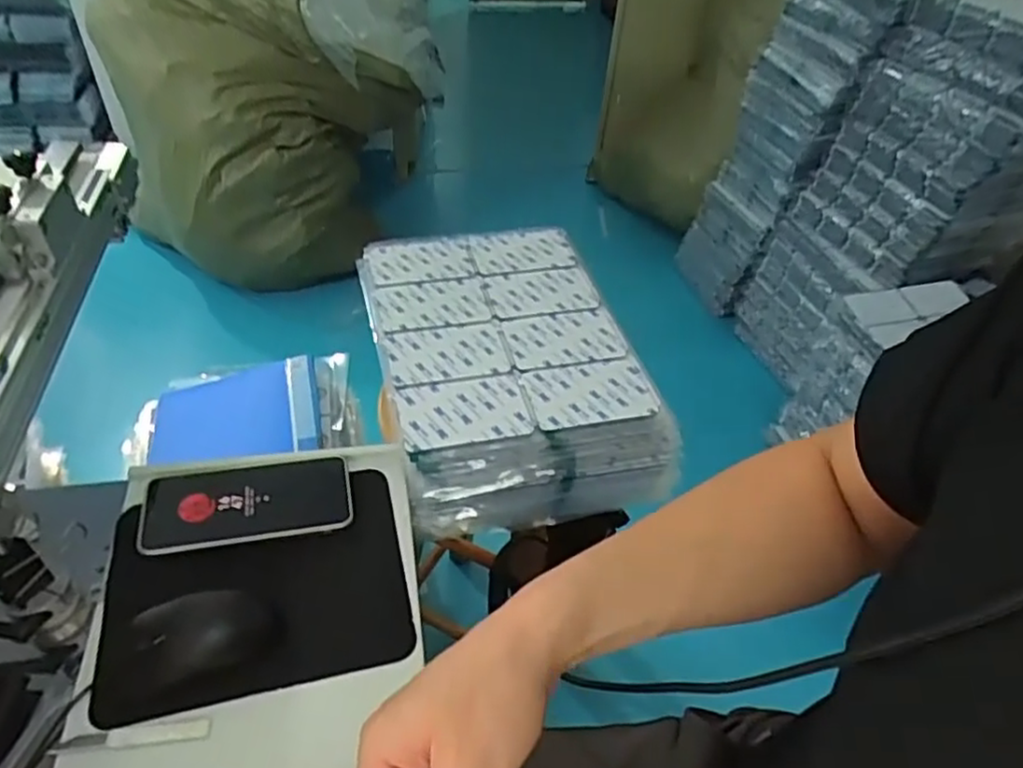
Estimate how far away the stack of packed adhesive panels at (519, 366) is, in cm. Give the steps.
Opposite edges: (489, 232), (553, 523)
Real size parallel to the image plane ≈ 32.5 cm
Apparent size = √((553 − 489)² + (523 − 232)²) = 298 px
Focal length ≈ 680 px
Depth = focal length × real size ÷ apparent size = 680 × 32.5 ÷ 298 = 74.2 cm
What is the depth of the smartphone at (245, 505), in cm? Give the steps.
Opposite edges: (139, 520), (351, 490)
Real size parallel to the image plane ≈ 18.0 cm
Apparent size = √((351 − 139)² + (520 − 490)²) = 214 px
Depth = focal length × real size ÷ apparent size = 680 × 18.0 ÷ 214 = 57.2 cm
